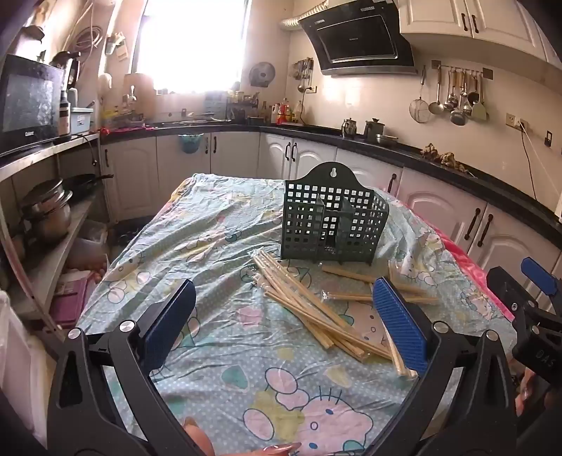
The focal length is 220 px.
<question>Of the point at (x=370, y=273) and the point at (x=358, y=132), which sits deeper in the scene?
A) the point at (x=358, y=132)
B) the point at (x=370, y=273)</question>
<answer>A)</answer>
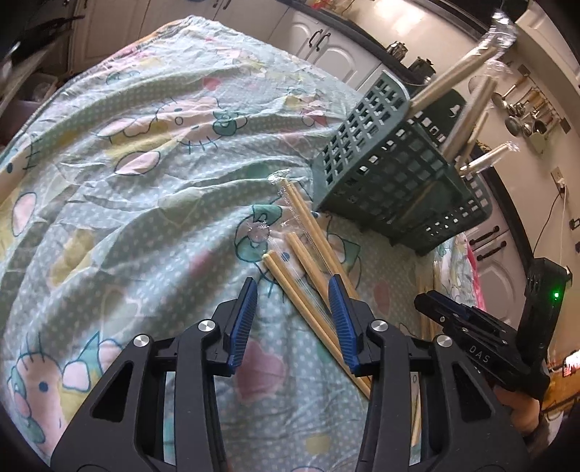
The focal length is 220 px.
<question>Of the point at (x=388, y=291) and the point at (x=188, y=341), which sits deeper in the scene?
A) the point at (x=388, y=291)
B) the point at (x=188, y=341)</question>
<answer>A)</answer>
